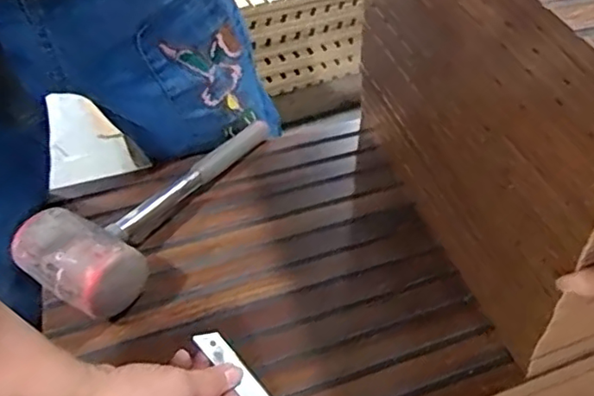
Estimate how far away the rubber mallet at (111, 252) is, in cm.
58.7
